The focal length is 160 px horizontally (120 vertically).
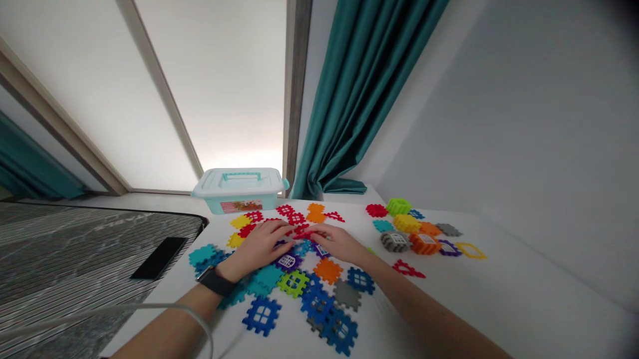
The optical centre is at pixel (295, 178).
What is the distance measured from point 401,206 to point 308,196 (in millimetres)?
863

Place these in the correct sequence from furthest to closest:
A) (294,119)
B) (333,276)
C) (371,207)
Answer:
1. (294,119)
2. (371,207)
3. (333,276)

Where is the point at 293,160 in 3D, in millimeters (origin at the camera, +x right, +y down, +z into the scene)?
(-15, -176, 1119)

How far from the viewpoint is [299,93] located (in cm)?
82.4

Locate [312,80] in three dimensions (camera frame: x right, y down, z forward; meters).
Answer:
(0.090, -0.676, 0.806)

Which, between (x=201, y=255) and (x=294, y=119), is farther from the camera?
(x=294, y=119)

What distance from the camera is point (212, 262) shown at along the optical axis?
341 millimetres

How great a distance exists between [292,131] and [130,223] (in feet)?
3.215

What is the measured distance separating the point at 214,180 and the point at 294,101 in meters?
0.729

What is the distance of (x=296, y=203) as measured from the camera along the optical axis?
56.0 cm

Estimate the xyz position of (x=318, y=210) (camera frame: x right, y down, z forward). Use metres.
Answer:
(0.079, 0.141, 0.525)

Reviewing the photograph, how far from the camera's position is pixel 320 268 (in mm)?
344

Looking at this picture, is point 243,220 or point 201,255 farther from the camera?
point 243,220

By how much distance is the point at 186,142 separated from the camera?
3.741ft

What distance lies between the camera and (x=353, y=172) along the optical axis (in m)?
1.163

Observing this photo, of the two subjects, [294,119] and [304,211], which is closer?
[304,211]

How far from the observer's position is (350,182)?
1.158m

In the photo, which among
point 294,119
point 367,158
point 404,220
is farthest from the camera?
point 367,158

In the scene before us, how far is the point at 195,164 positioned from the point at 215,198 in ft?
3.451

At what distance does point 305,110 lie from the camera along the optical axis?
2.981 feet

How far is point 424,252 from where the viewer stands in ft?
1.285

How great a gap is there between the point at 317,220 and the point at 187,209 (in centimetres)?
127.9

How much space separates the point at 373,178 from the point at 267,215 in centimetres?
97.7
